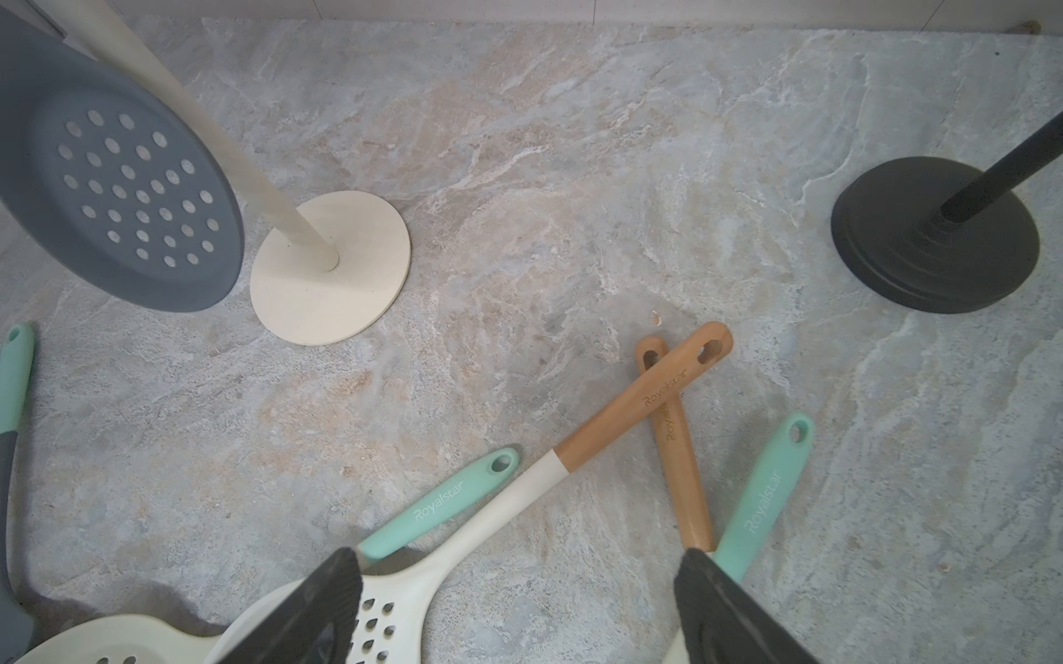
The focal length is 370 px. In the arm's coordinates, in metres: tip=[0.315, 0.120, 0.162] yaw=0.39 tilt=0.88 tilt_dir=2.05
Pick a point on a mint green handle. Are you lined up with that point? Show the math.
Mint green handle: pixel (485, 473)
Where the gripper would land if lowered straight down: (544, 542)
Gap right in the image: about -0.037 m
Gap up in the image: about 0.038 m
Image right, in the arm's axes = (cos(yaw), sin(yaw)) = (cos(0.39), sin(0.39)) = (0.925, 0.380)
Image up, in the arm's axes = (-sin(yaw), cos(yaw)) = (-0.380, 0.925)
Move = gap right * image right + gap up * image up = -0.037 * (0.925, 0.380) + 0.038 * (-0.380, 0.925) = (-0.049, 0.021) m
Target = tip + move = (0.315, 0.120) + (-0.049, 0.021) = (0.266, 0.141) m
Length of the move = sqrt((-0.049)^2 + 0.021^2) = 0.053 m
Lined up (within 0.02 m)? 0.053 >= 0.02, so no
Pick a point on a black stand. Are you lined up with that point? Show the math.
Black stand: pixel (943, 257)
Where the gripper would land if lowered straight down: (544, 542)
Gap right in the image: about 0.272 m
Gap up in the image: about 0.164 m
Image right, in the arm's axes = (cos(yaw), sin(yaw)) = (cos(0.39), sin(0.39)) = (0.925, 0.380)
Image up, in the arm's axes = (-sin(yaw), cos(yaw)) = (-0.380, 0.925)
Move = gap right * image right + gap up * image up = 0.272 * (0.925, 0.380) + 0.164 * (-0.380, 0.925) = (0.189, 0.255) m
Target = tip + move = (0.315, 0.120) + (0.189, 0.255) = (0.504, 0.375) m
Length of the move = sqrt(0.189^2 + 0.255^2) = 0.317 m
Lined up (within 0.02 m)? 0.317 >= 0.02, so no
